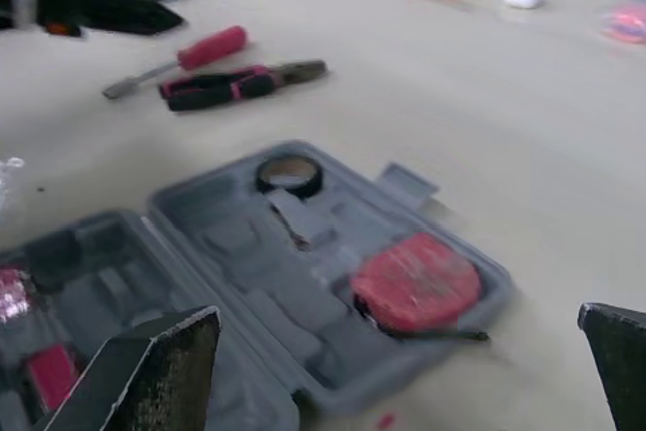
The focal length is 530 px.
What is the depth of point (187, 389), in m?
0.084
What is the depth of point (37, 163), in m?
0.398
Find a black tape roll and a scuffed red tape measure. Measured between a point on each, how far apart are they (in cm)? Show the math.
Black tape roll: at (291, 173), depth ~ 34.9 cm
Scuffed red tape measure: at (417, 284), depth ~ 25.8 cm
Gap across the image ~ 10.3 cm
Depth gap = 34.9 - 25.8 = 9.1 cm
Total distance = sqrt(gap across the image**2 + depth gap**2) = sqrt(10.3**2 + 9.1**2) = 13.7 cm
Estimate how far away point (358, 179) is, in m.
0.337
